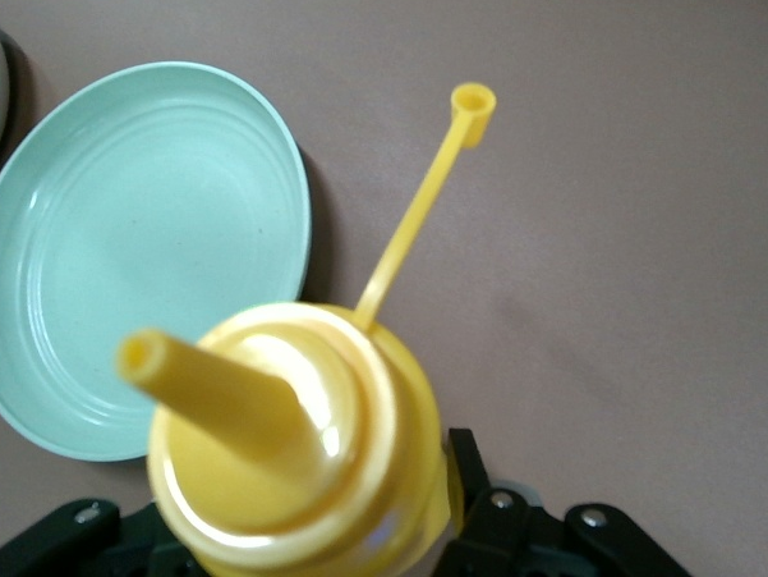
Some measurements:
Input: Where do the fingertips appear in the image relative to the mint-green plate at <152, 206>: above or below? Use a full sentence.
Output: The fingertips appear below the mint-green plate at <152, 206> in the image.
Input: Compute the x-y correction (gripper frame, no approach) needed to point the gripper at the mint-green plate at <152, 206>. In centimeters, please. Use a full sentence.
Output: To line the gripper up with the mint-green plate at <152, 206> in its own frame, it should move 11.8 cm left and 8.3 cm up.
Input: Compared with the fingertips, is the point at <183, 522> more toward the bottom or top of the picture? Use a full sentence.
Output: The point at <183, 522> is closer to the bottom edge than the fingertips.
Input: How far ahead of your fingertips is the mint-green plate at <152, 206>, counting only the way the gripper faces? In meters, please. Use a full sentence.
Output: The remaining forward travel before the fingers are even with the mint-green plate at <152, 206> is 0.114 m.
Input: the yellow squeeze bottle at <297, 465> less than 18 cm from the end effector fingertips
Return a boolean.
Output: True
